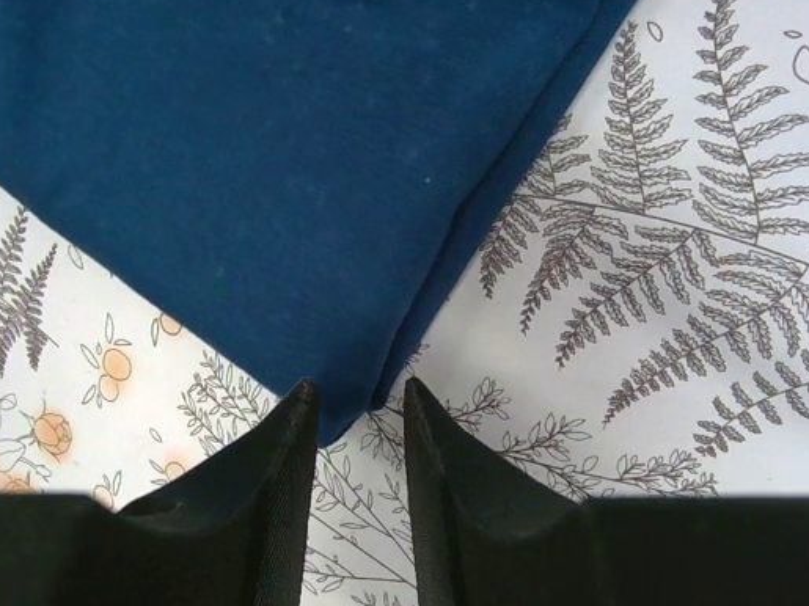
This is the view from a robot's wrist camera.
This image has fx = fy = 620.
Is the blue cloth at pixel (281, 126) leftwards compared to the claw?
Answer: Yes.
I need the approach-axis distance from the fingertips to the blue cloth.
Answer: 0.065 meters.
